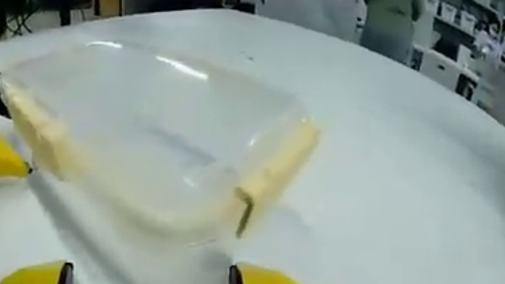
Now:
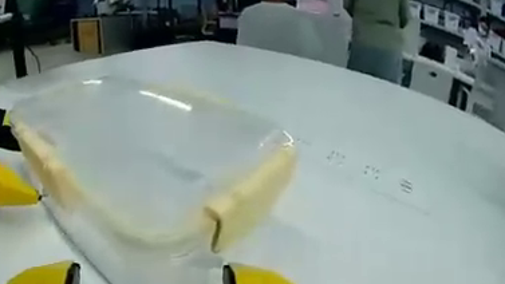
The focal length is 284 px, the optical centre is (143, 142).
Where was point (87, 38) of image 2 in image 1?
[108, 3]
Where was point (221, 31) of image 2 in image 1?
[241, 5]
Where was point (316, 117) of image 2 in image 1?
[314, 65]
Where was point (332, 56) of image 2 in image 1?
[342, 35]
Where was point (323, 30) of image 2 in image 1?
[335, 10]
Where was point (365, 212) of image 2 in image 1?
[340, 112]
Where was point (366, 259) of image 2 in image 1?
[339, 130]
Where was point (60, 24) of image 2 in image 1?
out of view
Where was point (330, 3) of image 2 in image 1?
out of view
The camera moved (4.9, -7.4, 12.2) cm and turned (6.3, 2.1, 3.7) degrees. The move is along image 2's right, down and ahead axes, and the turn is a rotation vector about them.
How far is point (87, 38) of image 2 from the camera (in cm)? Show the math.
Match in image 1: (108, 3)
Lens distortion: too large to triangulate
Estimated depth ≈ 497.3 cm
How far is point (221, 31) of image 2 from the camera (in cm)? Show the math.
Match in image 1: (241, 5)
Lens distortion: too large to triangulate
Estimated depth ≈ 436.6 cm
